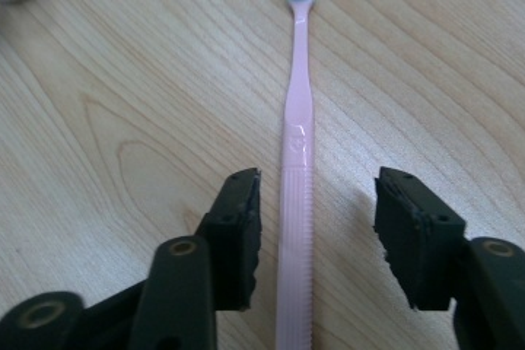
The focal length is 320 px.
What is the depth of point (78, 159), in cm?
13.7
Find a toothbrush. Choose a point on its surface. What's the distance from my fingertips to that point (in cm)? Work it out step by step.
Where the fingertips would meet: pixel (316, 193), depth ≈ 11.2 cm
Toothbrush: pixel (295, 295), depth ≈ 11.9 cm
Forward = object depth - fingertip depth = 11.9 - 11.2 = 0.7 cm
Right of the fingertips ≈ -0.7 cm
Down from the fingertips ≈ 3.9 cm
Straight-line distance = √(forward² + right² + down²) = √(0.7² + (-0.7)² + 3.9²) = 4.0 cm
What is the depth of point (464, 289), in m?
0.068
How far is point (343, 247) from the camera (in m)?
0.124
